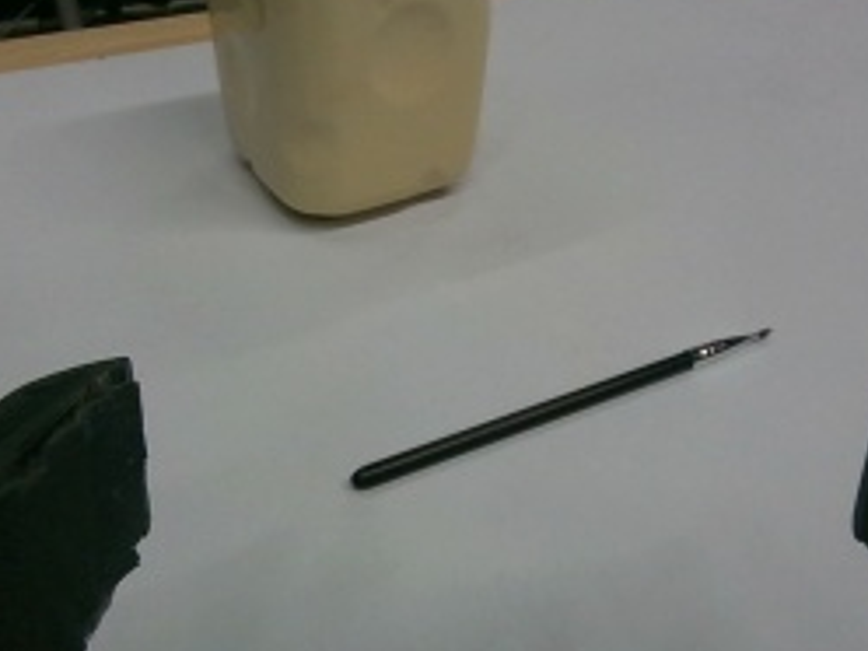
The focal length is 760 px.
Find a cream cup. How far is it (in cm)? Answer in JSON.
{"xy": [351, 71], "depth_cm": 24.2}
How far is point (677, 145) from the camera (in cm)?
35.2
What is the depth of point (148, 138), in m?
0.324
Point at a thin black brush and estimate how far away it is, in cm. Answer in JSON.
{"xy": [558, 411], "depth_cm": 22.3}
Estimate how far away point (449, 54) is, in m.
0.258
